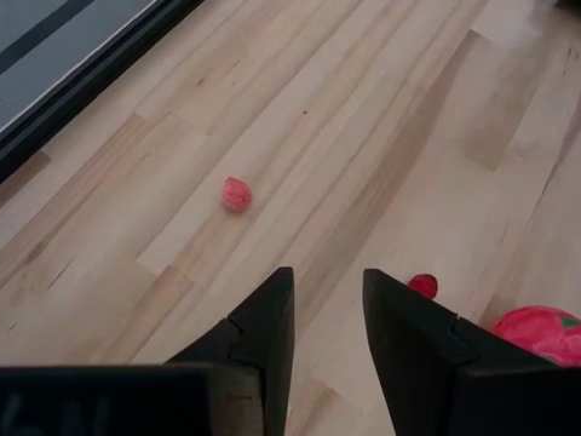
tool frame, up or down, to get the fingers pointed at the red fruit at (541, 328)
down

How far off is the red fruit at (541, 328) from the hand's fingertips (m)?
0.236

